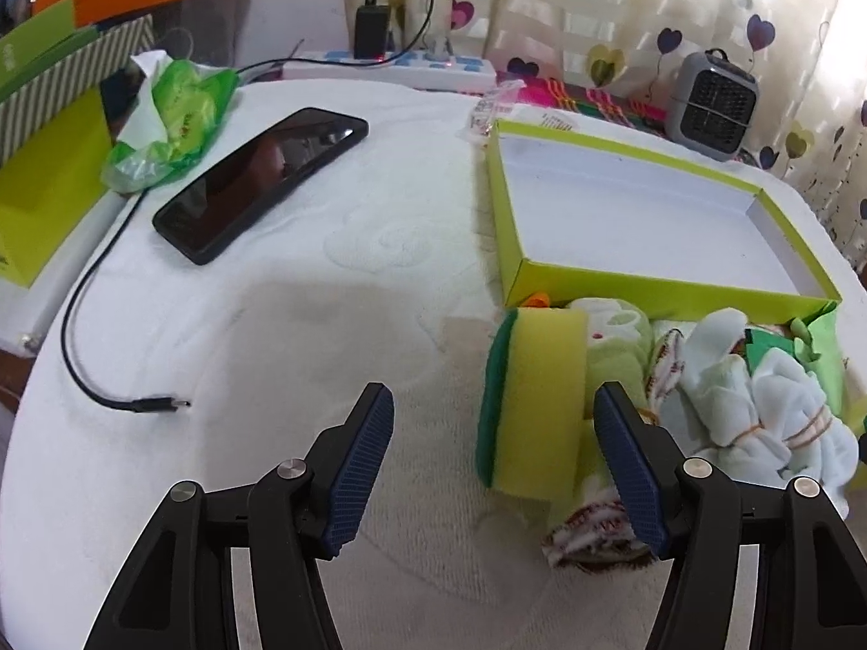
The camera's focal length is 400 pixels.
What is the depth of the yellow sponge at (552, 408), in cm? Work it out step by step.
Actual size ≈ 2.4 cm
Edges: (502, 402), (584, 413)
Size in the image = √((584 − 502)² + (413 − 402)²) = 83 px
Distance = focal length × actual size ÷ size in the image = 400 × 2.4 ÷ 83 = 11.6 cm
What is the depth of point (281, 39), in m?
0.427
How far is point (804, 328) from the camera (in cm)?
21.8
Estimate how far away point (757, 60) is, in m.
0.472
